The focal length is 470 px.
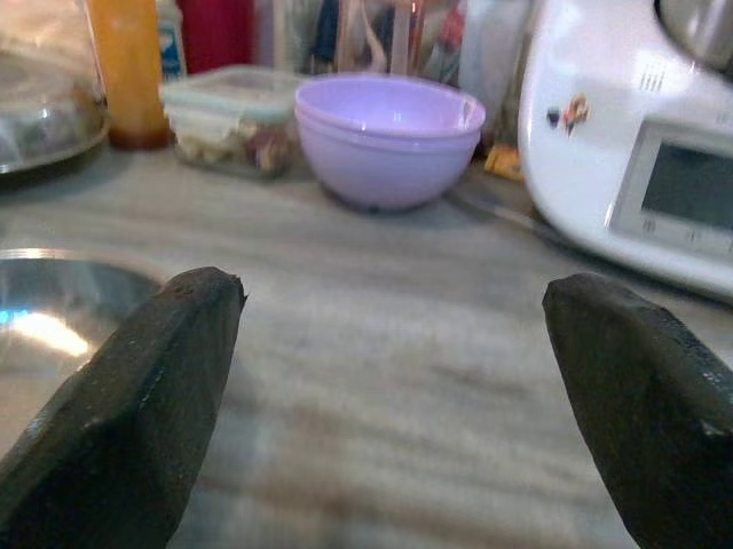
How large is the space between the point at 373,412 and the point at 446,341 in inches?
2.30

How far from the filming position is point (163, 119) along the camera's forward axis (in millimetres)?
394

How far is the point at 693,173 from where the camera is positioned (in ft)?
0.901

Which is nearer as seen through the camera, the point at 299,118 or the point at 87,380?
the point at 87,380

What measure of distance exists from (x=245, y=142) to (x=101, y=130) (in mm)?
117

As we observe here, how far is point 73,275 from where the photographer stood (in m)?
0.186

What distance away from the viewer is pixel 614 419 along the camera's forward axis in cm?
7.5

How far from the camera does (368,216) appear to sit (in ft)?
1.071

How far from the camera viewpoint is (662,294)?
10.84 inches

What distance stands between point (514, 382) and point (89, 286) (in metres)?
0.182

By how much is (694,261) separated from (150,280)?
0.293 metres

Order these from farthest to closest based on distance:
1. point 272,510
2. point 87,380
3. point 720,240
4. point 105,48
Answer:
point 105,48
point 720,240
point 272,510
point 87,380

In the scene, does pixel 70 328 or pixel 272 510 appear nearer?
pixel 272 510

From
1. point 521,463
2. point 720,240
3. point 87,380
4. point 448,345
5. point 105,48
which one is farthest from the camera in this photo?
point 105,48

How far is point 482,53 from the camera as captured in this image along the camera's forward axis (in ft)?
1.535

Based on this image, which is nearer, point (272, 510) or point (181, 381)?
point (181, 381)

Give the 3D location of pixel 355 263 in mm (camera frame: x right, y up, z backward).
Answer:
(-4, 2, -273)

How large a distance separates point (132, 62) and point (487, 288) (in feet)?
1.084

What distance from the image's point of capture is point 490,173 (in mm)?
414

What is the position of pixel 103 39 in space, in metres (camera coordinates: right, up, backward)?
(-0.201, 0.176, -0.359)

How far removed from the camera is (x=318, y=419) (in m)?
0.174

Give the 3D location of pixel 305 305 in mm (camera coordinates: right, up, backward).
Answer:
(-29, -20, -233)

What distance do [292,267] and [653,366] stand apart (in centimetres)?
21.3
